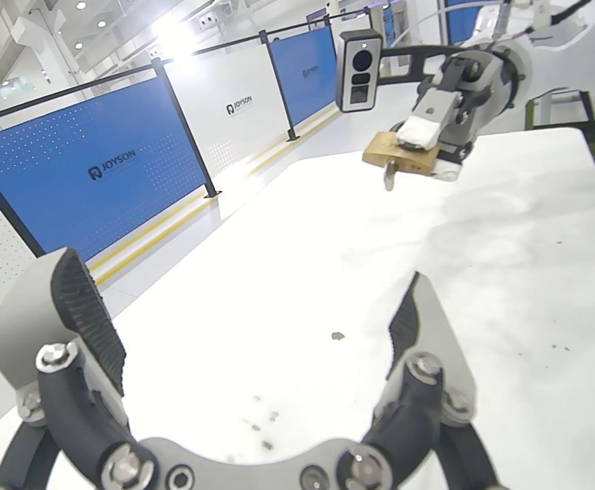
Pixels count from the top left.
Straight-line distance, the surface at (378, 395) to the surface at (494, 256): 22.2 cm.
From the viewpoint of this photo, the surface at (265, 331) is 36.1 cm away.
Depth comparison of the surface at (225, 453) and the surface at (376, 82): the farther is the surface at (376, 82).
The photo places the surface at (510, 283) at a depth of 33.8 cm.
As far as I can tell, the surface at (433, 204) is 50.9 cm from the camera.
